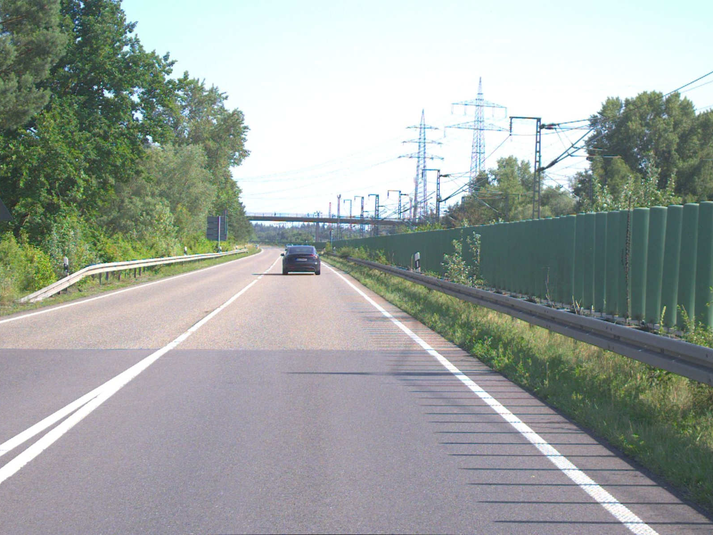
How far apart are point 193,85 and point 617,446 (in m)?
52.9

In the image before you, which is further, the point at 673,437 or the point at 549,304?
the point at 549,304

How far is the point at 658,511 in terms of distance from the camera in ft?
28.9

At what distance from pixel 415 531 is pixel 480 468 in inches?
93.1

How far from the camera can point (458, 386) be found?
1618 centimetres

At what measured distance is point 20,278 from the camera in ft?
145

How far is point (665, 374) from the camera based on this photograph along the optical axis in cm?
1535

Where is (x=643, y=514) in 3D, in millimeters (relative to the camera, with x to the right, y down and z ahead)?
(1645, 1404, 8782)

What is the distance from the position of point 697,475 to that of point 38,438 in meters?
4.99

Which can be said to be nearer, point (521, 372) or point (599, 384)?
point (599, 384)

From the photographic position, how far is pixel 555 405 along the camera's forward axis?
14444mm

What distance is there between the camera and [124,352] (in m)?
20.4

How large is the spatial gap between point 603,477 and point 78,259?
39.6 metres

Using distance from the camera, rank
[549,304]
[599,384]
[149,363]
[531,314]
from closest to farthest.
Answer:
[599,384], [149,363], [549,304], [531,314]

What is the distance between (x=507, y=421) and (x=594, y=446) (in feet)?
5.07

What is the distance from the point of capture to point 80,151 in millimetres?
55138

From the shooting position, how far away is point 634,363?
16819 mm

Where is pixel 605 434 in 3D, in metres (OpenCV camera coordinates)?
(2.00, 1.33, 12.28)

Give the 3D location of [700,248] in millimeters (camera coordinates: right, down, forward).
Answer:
(3201, -177, 14288)

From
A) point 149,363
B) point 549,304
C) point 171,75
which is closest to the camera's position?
point 149,363

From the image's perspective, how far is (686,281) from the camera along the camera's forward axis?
14983 millimetres

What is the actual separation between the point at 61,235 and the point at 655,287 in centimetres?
4261
